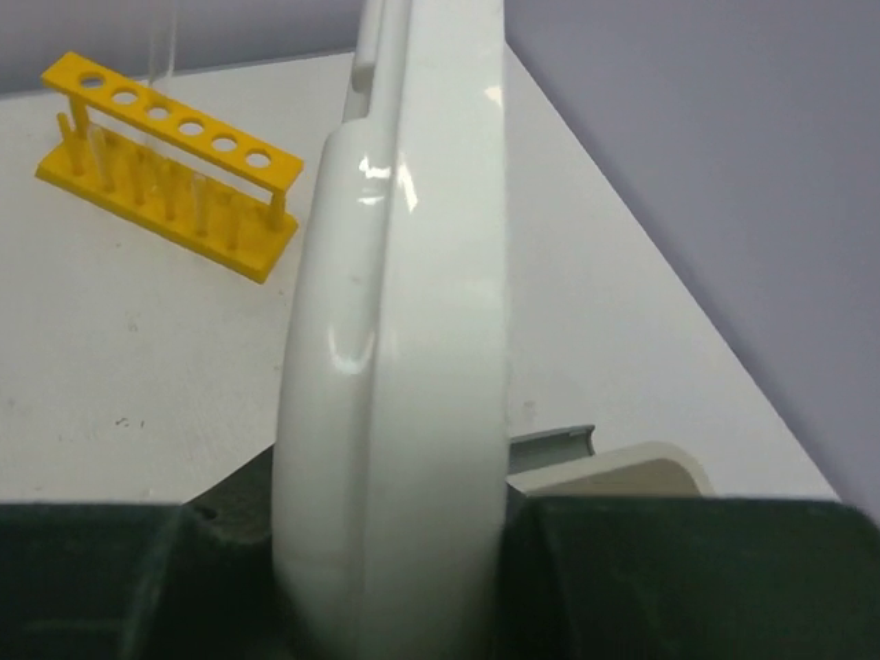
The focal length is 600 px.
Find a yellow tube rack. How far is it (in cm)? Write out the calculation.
Pixel: (235, 227)
Edge pixels: (135, 223), (190, 108)
Size in pixels = √((190 − 135)² + (223 − 108)²) = 127 px
Actual size ≈ 11.8 cm
Distance = focal length × actual size / size in pixels = 600 × 11.8 / 127 = 55.7 cm
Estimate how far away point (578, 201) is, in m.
0.69
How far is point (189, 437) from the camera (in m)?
0.47
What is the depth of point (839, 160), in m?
0.50
